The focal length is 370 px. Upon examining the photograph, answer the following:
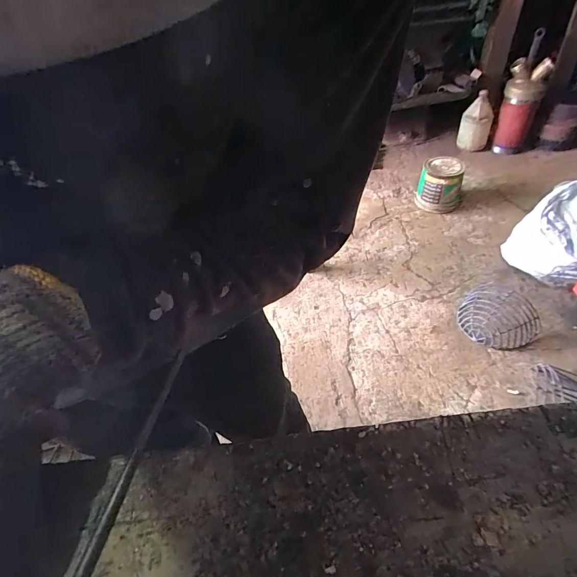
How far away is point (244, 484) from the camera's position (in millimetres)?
178

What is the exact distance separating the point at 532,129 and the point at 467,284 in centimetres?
90.8

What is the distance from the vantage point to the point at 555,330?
129.5 cm

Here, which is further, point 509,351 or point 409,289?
point 409,289

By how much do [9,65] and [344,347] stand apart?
1217 millimetres

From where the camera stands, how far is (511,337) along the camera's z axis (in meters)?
1.212

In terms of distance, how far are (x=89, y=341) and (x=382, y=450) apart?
14.7cm

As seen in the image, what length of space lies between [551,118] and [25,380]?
2315 millimetres

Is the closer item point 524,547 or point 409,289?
point 524,547

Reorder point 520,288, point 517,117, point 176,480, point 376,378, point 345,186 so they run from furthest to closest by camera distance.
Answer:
1. point 517,117
2. point 520,288
3. point 376,378
4. point 345,186
5. point 176,480

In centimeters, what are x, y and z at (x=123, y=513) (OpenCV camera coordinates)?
(-7.9, 10.8, 17.9)

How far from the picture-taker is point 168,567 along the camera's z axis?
0.538 feet

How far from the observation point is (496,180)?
174.7cm

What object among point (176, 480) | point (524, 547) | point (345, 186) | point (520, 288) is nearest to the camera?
point (524, 547)

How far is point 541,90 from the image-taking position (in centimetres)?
164.1

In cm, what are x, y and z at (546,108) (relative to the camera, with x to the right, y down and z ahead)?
(119.6, -83.6, 173.9)

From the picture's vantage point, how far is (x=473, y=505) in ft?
0.534

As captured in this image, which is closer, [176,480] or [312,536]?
[312,536]

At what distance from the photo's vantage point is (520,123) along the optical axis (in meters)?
1.708

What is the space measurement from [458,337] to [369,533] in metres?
1.220

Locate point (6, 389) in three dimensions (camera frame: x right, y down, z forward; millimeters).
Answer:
(-110, 39, 146)

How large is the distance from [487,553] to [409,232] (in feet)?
5.150

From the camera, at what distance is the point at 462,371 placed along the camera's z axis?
1.187m
